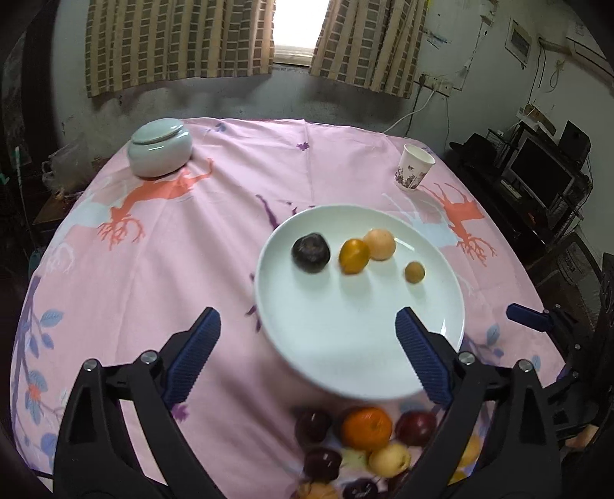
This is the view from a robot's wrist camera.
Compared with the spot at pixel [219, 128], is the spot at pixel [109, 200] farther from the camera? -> No
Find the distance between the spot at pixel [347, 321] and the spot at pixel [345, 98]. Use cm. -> Estimated: 105.8 cm.
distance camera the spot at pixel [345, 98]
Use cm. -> It's about 95.7 cm away.
